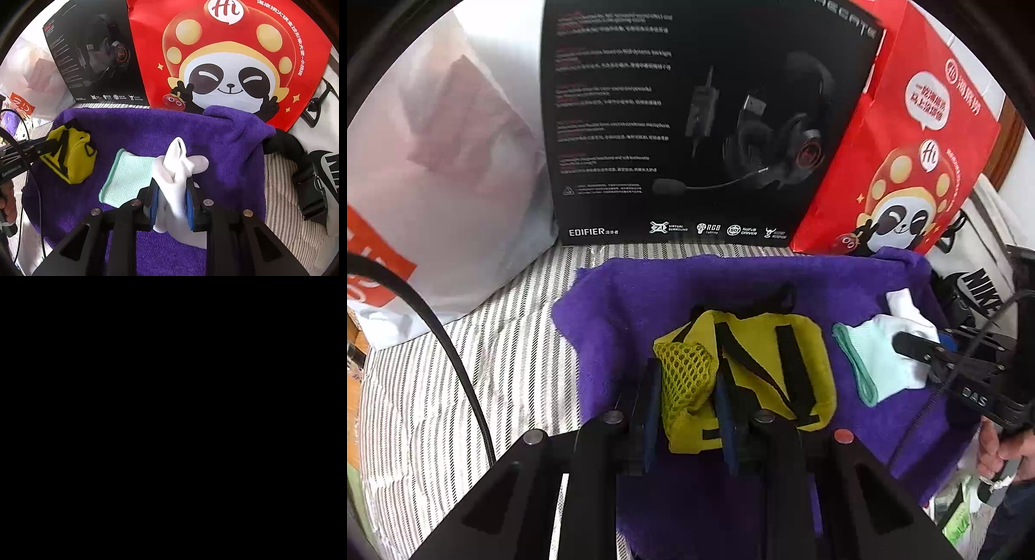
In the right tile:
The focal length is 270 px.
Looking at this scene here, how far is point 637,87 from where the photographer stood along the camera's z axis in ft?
0.359

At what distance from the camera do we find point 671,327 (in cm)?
15.5

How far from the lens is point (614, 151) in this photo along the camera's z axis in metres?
0.142

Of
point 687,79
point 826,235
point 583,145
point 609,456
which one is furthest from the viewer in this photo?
point 826,235

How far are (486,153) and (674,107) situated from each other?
0.370 ft

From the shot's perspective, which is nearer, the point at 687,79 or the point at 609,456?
the point at 609,456

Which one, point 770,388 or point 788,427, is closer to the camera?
point 788,427

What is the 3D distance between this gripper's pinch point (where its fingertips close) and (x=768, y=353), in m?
0.044

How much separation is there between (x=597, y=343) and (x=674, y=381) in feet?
0.139

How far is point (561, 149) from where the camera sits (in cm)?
13.1

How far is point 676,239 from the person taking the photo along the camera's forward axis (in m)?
0.213

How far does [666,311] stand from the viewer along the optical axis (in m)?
0.154

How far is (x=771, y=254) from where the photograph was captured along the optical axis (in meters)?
0.233

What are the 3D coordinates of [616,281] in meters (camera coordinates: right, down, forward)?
(-0.039, -0.010, 0.144)

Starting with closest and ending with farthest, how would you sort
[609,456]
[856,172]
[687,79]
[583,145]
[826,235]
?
[609,456]
[687,79]
[583,145]
[856,172]
[826,235]

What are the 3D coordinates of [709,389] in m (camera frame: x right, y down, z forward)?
(0.009, 0.037, 0.104)

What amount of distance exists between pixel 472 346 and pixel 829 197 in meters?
0.298

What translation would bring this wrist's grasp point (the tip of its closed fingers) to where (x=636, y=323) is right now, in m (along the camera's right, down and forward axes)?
(-0.028, -0.021, 0.018)

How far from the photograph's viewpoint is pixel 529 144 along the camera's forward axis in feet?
0.426

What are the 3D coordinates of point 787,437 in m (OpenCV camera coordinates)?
(0.029, 0.040, 0.066)

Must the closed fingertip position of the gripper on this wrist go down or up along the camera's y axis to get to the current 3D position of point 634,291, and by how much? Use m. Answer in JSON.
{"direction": "up", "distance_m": 0.039}

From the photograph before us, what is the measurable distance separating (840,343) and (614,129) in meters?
0.212

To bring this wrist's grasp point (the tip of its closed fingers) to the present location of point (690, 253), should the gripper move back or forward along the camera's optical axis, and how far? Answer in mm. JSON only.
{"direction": "forward", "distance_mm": 85}

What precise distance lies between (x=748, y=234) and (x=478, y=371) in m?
0.236

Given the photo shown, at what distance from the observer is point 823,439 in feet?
0.224

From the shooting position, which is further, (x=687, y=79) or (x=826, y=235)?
(x=826, y=235)

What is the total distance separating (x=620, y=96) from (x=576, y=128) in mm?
33
